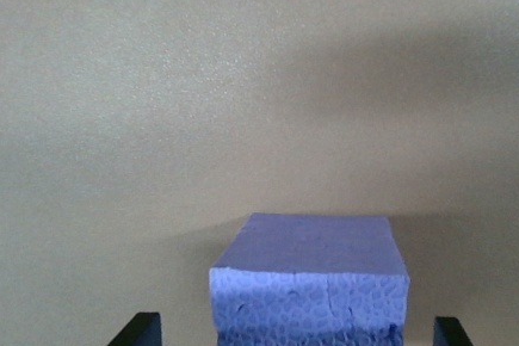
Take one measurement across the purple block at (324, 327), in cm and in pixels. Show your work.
Real size: about 5.7 cm
Endpoints: (216, 325), (400, 330)
Size in the image = sqrt((400 - 216)^2 + (330 - 325)^2) = 184 px
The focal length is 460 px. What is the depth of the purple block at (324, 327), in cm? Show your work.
Distance from the camera = focal length * real size / size in the image = 460 * 5.7 / 184 = 14.2 cm
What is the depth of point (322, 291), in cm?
14.2
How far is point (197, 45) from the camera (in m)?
0.19
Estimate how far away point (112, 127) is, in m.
0.19
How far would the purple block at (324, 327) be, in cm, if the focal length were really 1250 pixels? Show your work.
Distance from the camera = focal length * real size / size in the image = 1250 * 5.7 / 184 = 38.7 cm
